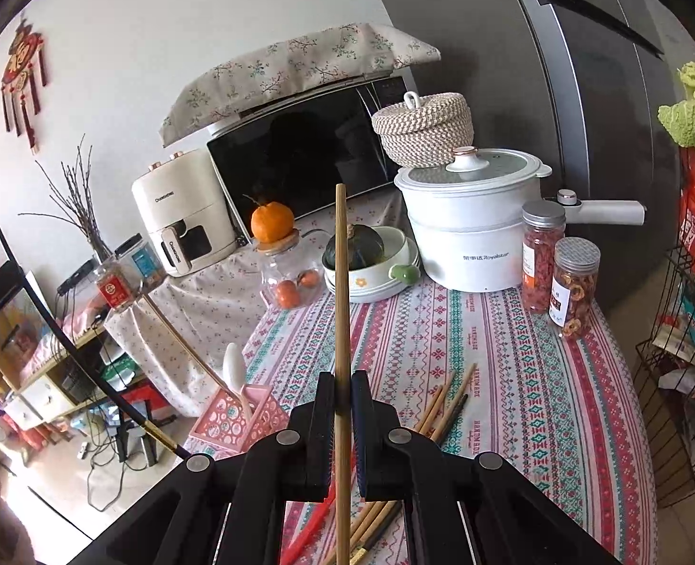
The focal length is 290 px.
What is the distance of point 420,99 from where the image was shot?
0.43 meters

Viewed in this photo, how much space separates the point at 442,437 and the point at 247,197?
554mm

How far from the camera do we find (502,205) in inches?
12.48

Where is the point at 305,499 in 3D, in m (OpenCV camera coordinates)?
(-0.011, 0.056, 0.061)

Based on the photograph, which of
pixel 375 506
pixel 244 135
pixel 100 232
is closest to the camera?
pixel 375 506

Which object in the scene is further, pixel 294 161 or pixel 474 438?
pixel 294 161

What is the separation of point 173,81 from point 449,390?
1.05 meters

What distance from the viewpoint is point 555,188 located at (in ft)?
1.52

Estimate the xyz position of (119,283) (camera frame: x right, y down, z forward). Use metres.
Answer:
(-0.615, -0.010, 0.619)

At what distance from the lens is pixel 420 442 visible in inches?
2.75

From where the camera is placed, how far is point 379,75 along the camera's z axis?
1.687 ft

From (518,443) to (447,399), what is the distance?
98mm

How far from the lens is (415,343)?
38.2cm

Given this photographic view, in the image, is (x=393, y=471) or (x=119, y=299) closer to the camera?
(x=393, y=471)

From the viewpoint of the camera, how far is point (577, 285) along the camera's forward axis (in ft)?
0.81

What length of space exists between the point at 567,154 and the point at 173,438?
1.27 m

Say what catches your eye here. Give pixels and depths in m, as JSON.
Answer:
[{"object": "worktop", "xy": [509, 351], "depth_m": 0.314}, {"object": "pink basket", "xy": [233, 418], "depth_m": 0.288}, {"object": "wooden chopstick", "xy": [341, 275], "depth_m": 0.155}]

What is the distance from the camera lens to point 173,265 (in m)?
0.65
